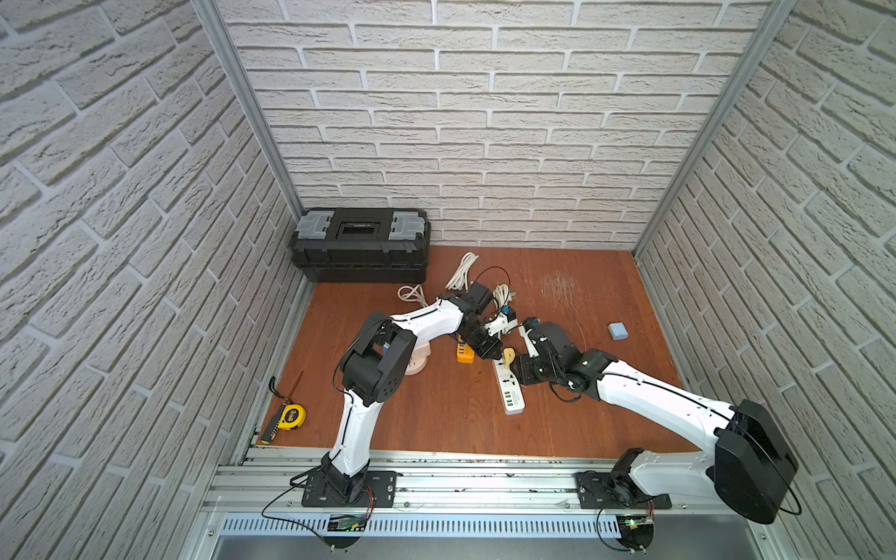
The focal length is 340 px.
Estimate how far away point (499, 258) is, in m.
1.220
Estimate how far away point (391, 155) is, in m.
0.987
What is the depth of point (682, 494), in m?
0.562
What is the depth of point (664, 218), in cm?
110.8
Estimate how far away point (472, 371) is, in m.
0.944
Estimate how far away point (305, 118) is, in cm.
90.4
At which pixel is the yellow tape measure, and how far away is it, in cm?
(289, 416), 83.6 cm
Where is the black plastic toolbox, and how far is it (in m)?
(327, 245), 1.005 m
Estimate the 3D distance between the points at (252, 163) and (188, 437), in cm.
66.4
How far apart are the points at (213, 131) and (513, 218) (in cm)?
85.0
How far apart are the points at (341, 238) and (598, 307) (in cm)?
82.9
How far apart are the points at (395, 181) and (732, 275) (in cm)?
95.5
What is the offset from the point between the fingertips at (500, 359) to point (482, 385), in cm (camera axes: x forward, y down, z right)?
-0.9, 6.9, -4.9
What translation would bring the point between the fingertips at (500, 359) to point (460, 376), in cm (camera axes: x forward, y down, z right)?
0.5, 4.8, -10.9
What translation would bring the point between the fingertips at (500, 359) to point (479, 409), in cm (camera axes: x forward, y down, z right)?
-5.2, 11.8, -6.0
